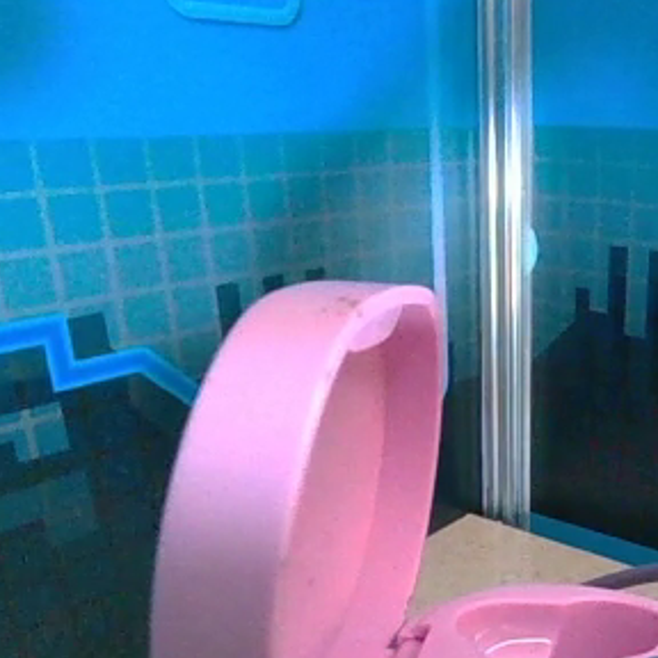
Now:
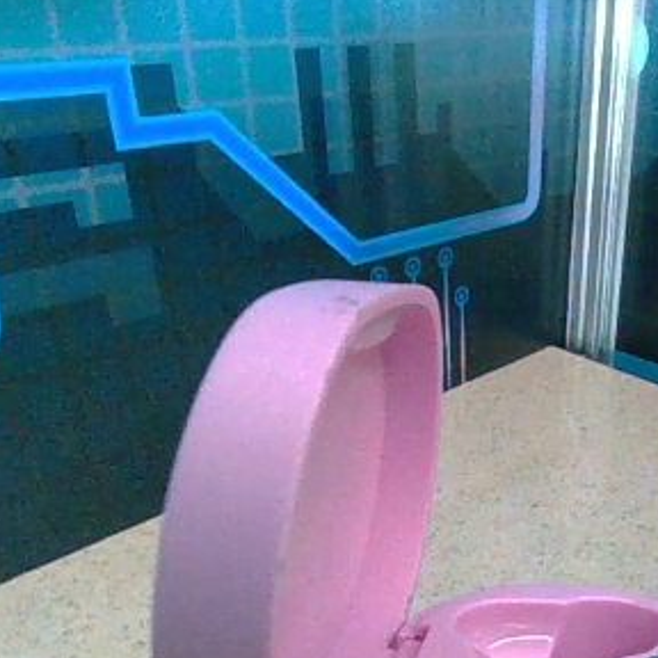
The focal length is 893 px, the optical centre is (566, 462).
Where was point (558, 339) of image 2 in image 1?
[476, 507]
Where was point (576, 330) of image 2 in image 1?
[492, 498]
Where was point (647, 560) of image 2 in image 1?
out of view
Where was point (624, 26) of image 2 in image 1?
[514, 230]
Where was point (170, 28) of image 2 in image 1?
[102, 283]
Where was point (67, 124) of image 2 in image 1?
[8, 375]
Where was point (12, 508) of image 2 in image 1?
out of view
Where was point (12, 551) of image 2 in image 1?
out of view
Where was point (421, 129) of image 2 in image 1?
hidden
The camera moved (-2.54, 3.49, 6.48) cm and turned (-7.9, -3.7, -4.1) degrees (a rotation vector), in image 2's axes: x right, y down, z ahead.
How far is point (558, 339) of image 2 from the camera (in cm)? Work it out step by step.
Same point in image 1: (476, 507)
Lens distortion: small
Without the rotation = (476, 507) rotated by (7.9, 3.7, 4.1) degrees = (535, 379)
Shift in y = 379 - 339 = 40 px
Pixels from centre = 379 - 462 = -83 px
Depth = (focal length * move down - pixels from centre * move ahead) / shift = (893 * 3.49 - (-83) * 6.48) / 40 = (3116.57 - (-537.84)) / 40 = 3654.41 / 40 = 91.4 cm
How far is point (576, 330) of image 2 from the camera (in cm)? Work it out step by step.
Same point in image 1: (492, 498)
Lens distortion: small
Without the rotation = (492, 498) rotated by (7.9, 3.7, 4.1) degrees = (552, 371)
Shift in y = 371 - 330 = 41 px
Pixels from centre = 371 - 462 = -91 px
Depth = (focal length * move down - pixels from centre * move ahead) / shift = (893 * 3.49 - (-91) * 6.48) / 41 = (3116.57 - (-589.68)) / 41 = 3706.25 / 41 = 90.4 cm
